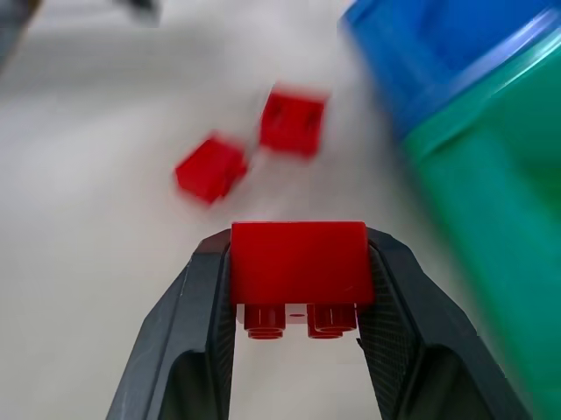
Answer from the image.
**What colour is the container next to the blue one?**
It is green.

**Next, the distance between pixel (287,121) and pixel (411,311). Give it in cm. Just the number.**
14.4

**How far away from the viewer does pixel (372,236) sit? Give it in cm. Just the number.**
8.5

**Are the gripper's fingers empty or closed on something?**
Closed on something

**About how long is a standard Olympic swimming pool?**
50 metres

**Am I right that pixel (287,121) is closer to the camera than pixel (411,311), or not?**
no

**Tell me how far into the scene the held brick at (298,262) sits, measured from the camera. Give it in cm. Just the number.**
7.9

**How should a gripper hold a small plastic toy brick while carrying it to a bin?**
Grip it firmly by two opposite sides and keep it steady until it is over the bin.

